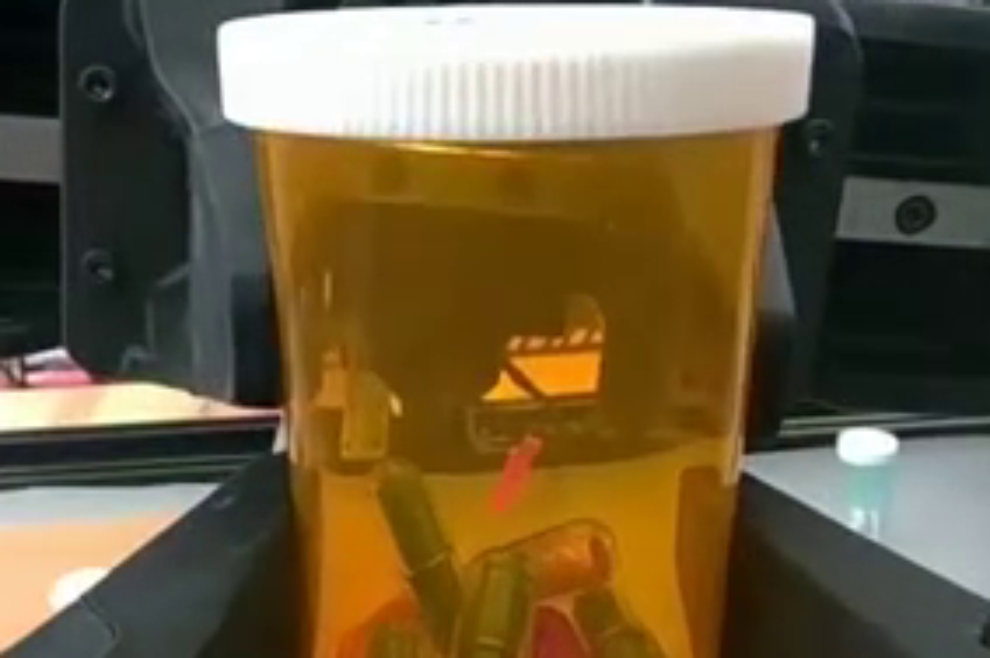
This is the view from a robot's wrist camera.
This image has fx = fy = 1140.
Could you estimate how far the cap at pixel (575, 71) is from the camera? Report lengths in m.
about 0.070m

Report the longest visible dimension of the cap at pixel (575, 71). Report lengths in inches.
about 1.6in

